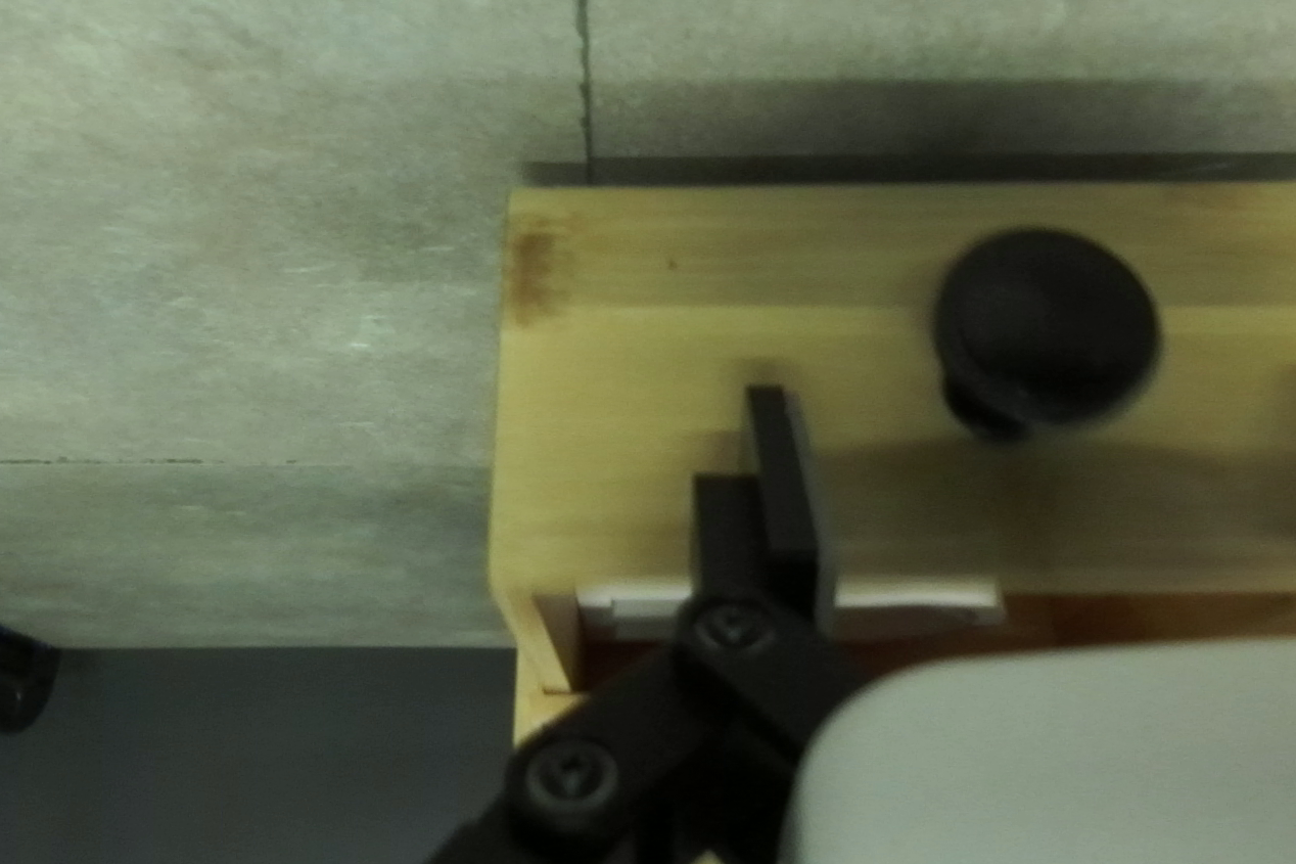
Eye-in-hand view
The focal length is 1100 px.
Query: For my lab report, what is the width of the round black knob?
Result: 3.2 centimetres.
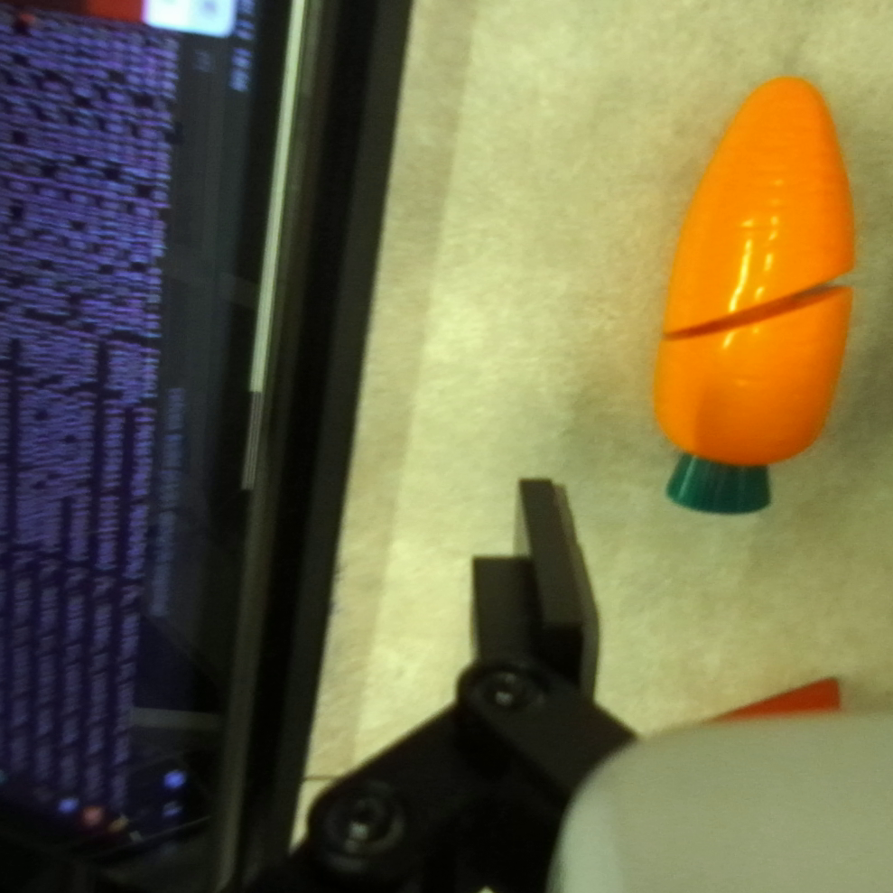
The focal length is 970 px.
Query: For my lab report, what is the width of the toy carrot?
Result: 3.4 centimetres.
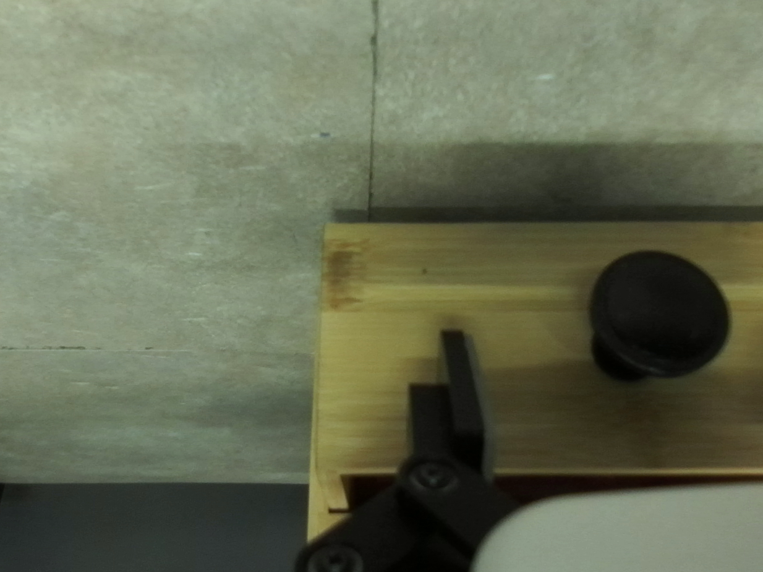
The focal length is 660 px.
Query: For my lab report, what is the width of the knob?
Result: 3.2 centimetres.
